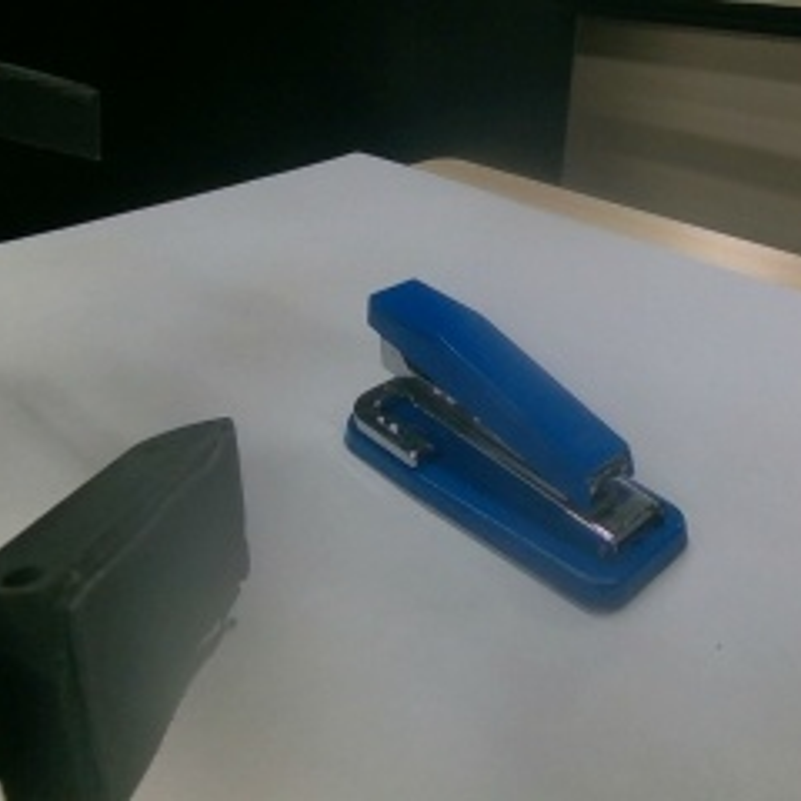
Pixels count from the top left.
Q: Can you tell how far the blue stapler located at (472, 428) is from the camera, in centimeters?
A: About 25.4 cm.
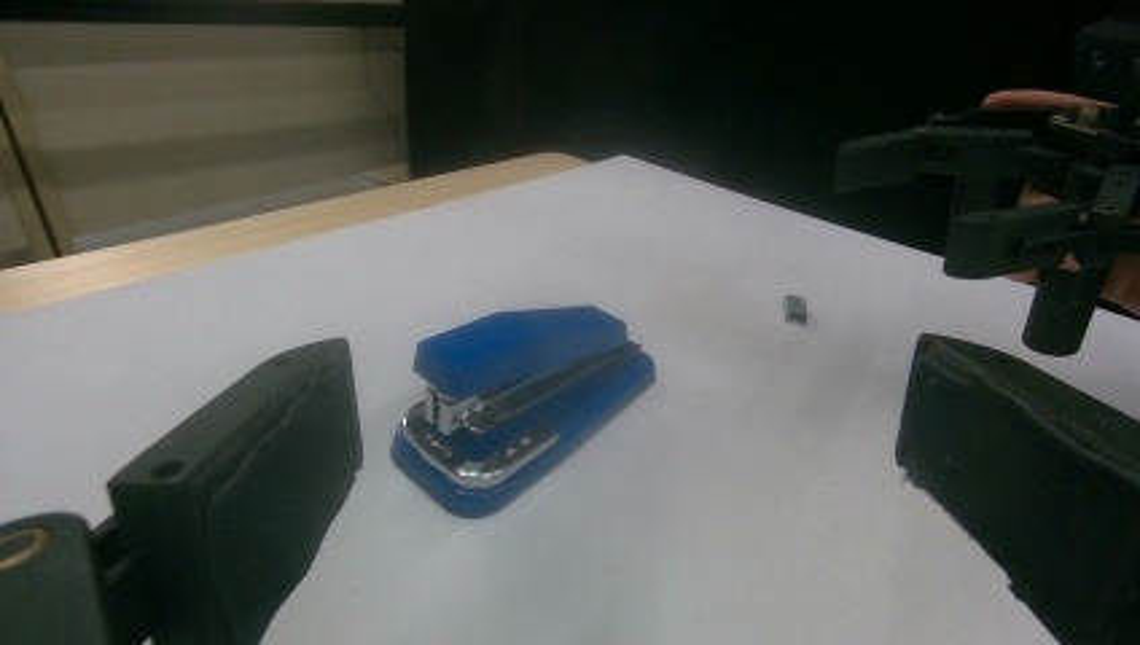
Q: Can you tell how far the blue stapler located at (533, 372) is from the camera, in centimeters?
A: About 23.7 cm.
